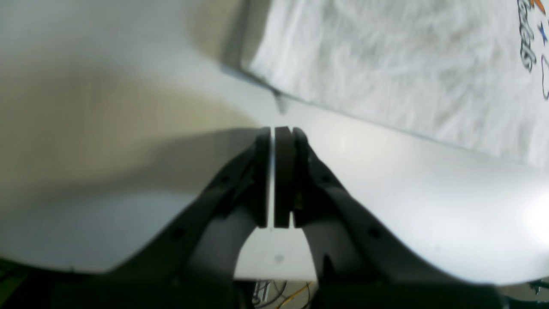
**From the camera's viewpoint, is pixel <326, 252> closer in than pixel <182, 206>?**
yes

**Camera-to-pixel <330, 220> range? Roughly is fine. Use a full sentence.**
Pixel <330, 220> is at a depth of 0.07 meters.

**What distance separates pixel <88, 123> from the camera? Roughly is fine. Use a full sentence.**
Looking through the camera, pixel <88, 123> is about 0.09 meters away.

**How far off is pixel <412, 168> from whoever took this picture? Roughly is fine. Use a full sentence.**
By my estimate, pixel <412, 168> is 0.15 meters from the camera.

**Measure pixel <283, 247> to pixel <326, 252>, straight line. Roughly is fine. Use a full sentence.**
Pixel <283, 247> and pixel <326, 252> sit about 0.05 meters from each other.

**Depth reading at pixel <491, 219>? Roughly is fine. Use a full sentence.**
Pixel <491, 219> is at a depth of 0.18 meters.

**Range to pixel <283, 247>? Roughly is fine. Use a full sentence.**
In this image, the depth of pixel <283, 247> is roughly 0.12 meters.

